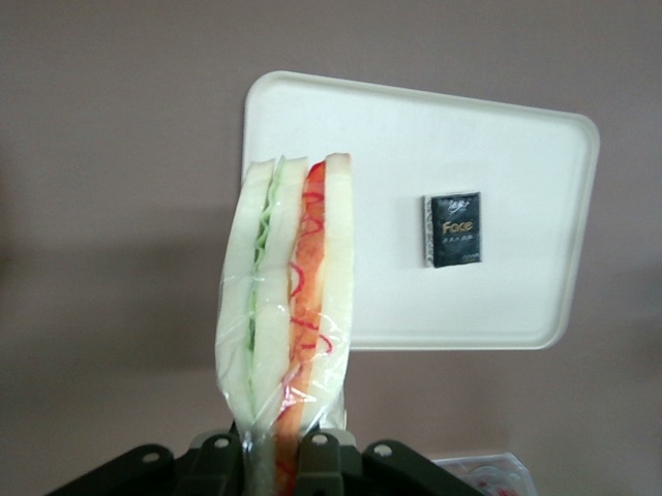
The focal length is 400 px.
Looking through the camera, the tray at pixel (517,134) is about 16.7 inches away.
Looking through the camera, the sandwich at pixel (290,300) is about 5.4 inches away.
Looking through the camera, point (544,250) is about 17.9 inches away.
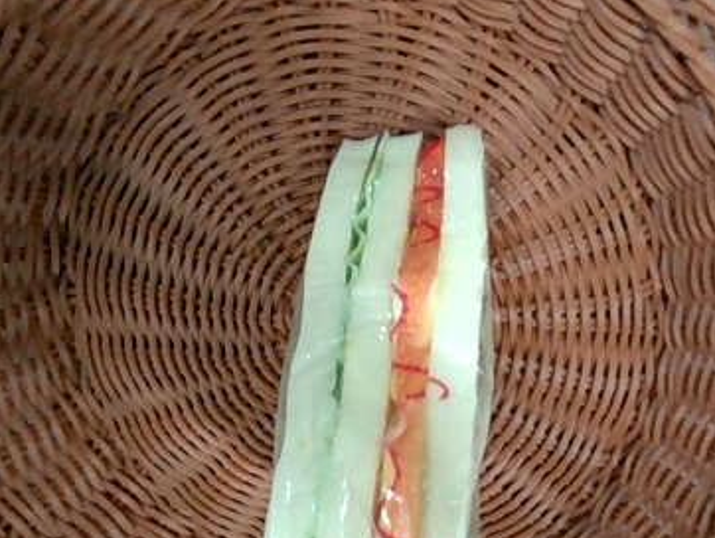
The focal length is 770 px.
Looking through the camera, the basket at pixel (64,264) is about 11.6 inches away.
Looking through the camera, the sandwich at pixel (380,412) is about 7.5 inches away.
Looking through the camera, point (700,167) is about 8.7 inches away.
